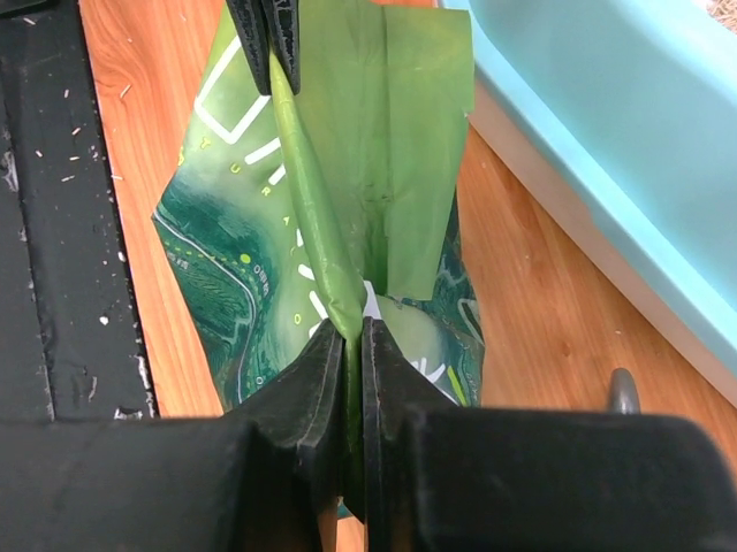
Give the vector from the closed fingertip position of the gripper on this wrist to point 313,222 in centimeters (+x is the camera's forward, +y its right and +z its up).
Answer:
(-1.4, -0.4, 3.2)

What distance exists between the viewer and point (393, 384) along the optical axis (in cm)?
9.4

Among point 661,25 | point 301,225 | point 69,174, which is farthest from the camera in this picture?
point 69,174

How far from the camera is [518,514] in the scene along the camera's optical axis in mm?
30

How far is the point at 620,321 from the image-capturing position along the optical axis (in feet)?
1.059

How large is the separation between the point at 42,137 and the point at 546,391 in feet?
1.270

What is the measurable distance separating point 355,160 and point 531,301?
0.195 m

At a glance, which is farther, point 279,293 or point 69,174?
point 69,174

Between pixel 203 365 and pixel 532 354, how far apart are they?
0.212 meters

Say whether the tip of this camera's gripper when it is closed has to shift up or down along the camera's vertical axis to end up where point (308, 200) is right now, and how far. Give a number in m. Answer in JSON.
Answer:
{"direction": "up", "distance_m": 0.038}

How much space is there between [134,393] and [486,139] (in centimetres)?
28.1

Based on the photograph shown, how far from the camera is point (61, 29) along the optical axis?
0.358 m

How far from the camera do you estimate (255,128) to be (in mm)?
177

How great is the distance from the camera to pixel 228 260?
0.667 feet

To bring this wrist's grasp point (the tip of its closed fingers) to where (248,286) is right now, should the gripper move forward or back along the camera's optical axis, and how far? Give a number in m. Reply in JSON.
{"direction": "forward", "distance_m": 0.055}

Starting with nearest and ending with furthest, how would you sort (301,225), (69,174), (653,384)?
(301,225)
(653,384)
(69,174)

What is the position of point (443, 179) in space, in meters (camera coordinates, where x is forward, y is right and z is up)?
(0.185, 0.028, 0.036)

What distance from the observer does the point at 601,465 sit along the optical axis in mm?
32

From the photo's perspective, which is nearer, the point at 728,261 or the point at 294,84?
the point at 294,84

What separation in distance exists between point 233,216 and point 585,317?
0.238m

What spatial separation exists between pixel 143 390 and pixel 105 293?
0.070 meters

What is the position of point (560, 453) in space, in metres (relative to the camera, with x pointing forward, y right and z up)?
(0.033, 0.013, -0.012)

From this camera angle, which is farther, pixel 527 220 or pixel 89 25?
pixel 89 25

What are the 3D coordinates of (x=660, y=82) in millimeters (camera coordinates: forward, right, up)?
(193, 113, 75)

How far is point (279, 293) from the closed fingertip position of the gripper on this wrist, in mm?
45

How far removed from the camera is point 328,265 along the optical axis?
0.431 ft

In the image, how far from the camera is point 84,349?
1.034ft
